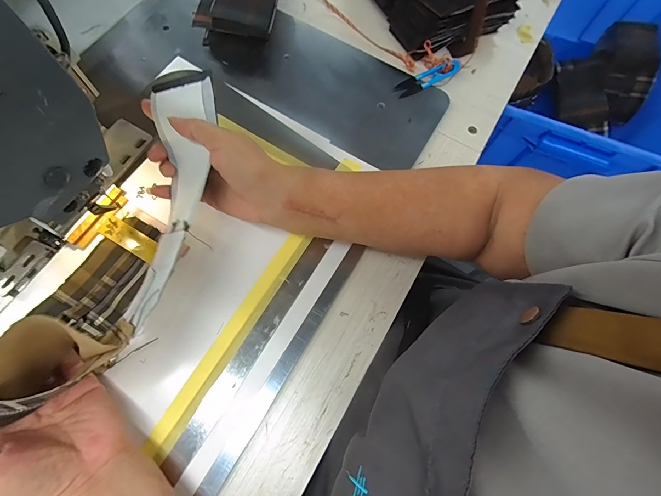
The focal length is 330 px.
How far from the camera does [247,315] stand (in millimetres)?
337

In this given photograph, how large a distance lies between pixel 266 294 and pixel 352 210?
0.128 meters

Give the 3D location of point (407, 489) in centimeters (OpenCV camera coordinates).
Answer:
(4.4, 13.7, 18.9)

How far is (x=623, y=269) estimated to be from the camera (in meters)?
0.188

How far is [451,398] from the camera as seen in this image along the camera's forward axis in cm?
19.1

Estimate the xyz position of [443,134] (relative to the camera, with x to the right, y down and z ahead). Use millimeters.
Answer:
(149, -150, 438)

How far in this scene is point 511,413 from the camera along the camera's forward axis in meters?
0.176

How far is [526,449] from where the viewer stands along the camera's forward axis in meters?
0.162

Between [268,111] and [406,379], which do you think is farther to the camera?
[268,111]

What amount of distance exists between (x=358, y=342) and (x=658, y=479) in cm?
23.8

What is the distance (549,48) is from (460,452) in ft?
2.873

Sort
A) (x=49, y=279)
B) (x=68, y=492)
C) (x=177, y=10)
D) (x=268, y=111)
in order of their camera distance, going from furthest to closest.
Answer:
1. (x=177, y=10)
2. (x=268, y=111)
3. (x=49, y=279)
4. (x=68, y=492)

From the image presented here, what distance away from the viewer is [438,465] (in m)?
0.177

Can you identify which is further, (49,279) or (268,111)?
(268,111)

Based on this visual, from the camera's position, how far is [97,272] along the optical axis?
342 millimetres

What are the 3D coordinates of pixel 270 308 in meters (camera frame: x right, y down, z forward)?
(-0.062, 0.062, 0.343)

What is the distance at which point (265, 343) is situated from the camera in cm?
33.3

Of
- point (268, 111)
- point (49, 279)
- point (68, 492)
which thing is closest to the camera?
point (68, 492)

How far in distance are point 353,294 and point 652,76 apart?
73.1cm

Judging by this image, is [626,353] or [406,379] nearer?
[626,353]

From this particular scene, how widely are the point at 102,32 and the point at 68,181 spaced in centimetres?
34.1

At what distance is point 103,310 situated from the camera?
330 millimetres

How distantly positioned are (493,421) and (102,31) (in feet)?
2.015
